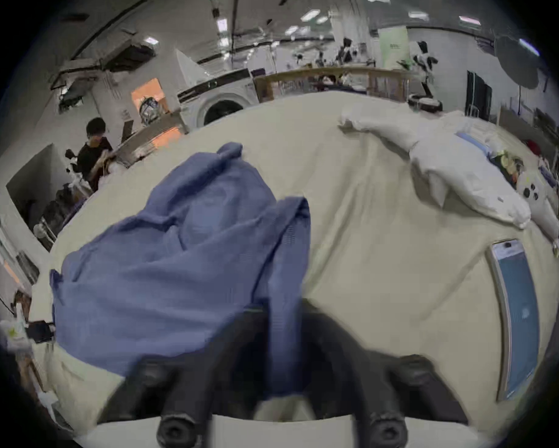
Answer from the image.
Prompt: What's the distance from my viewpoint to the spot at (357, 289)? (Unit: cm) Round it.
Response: ~11 centimeters

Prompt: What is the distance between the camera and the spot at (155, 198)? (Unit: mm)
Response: ~275 millimeters

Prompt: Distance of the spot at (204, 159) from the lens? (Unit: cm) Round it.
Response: ~25 centimeters

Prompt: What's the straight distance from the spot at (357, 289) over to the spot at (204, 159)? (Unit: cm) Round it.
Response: ~27 centimeters

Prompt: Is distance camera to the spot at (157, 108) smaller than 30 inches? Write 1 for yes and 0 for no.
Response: 0

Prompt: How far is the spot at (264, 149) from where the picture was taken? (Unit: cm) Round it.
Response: ~28 centimeters

